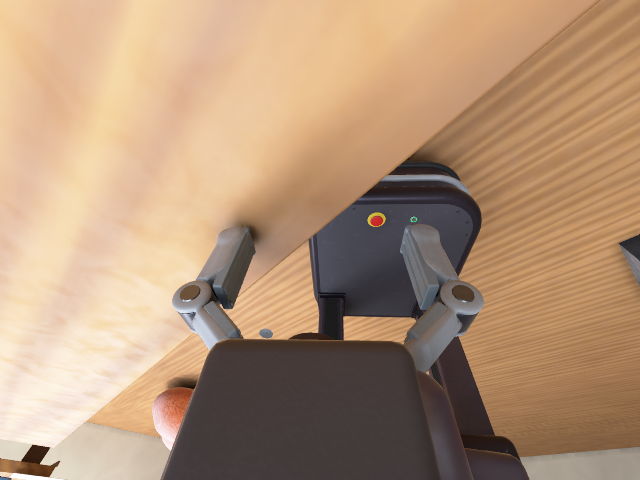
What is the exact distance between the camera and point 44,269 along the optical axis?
0.151m

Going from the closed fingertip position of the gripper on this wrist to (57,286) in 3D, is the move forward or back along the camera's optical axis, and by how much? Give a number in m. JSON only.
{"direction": "forward", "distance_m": 0.041}

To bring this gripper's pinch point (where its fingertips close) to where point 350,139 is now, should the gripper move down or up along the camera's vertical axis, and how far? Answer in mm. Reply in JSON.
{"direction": "up", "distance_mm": 34}

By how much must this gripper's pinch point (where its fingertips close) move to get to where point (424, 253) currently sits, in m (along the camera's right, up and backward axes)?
(0.037, -0.006, 0.022)

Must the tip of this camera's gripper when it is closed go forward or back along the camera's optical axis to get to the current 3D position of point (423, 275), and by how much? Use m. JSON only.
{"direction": "back", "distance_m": 0.027}

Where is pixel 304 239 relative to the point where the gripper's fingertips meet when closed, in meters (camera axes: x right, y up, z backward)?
(-0.010, -0.001, -0.004)

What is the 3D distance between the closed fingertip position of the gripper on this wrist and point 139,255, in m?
0.102

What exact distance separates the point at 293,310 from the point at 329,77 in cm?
148.0

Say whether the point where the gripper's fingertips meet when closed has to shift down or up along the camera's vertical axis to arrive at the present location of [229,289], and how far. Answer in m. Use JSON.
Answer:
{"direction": "down", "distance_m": 0.020}

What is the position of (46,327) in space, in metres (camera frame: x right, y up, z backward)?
(-0.211, -0.068, -0.199)

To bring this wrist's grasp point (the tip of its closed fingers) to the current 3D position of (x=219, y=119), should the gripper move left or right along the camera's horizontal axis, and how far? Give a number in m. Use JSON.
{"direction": "left", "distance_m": 0.038}

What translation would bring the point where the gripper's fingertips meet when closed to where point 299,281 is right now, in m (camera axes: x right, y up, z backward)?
(-0.107, -0.212, -1.184)

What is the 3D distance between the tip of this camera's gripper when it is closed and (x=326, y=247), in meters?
0.649

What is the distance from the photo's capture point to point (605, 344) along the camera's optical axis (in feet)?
5.029

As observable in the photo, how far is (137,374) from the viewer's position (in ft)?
0.833

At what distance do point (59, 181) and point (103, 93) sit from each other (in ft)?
0.169

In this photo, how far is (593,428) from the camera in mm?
2561

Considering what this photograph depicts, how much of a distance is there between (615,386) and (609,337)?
33.36 inches

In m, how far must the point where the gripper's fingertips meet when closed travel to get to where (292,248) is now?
0.019

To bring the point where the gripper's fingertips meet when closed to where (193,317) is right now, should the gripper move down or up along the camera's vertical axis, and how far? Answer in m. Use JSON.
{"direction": "down", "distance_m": 0.028}
